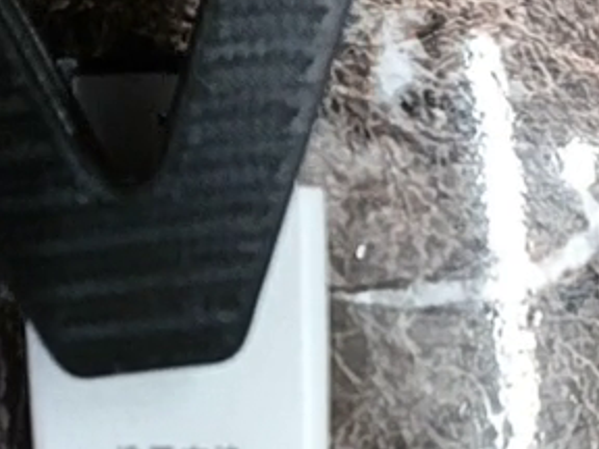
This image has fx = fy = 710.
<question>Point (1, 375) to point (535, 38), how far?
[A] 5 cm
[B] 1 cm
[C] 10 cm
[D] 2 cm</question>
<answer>[C] 10 cm</answer>
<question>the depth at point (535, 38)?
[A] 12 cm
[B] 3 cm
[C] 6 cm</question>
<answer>[A] 12 cm</answer>
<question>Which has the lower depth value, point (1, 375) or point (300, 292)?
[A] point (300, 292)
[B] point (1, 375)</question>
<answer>[A] point (300, 292)</answer>
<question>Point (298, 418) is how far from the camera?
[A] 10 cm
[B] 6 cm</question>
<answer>[B] 6 cm</answer>
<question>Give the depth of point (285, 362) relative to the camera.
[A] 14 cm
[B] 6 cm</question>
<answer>[B] 6 cm</answer>
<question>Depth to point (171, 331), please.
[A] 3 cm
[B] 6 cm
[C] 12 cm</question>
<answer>[B] 6 cm</answer>
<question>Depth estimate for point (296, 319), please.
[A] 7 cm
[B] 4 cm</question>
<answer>[A] 7 cm</answer>
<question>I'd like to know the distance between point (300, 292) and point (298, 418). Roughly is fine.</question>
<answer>1 cm</answer>
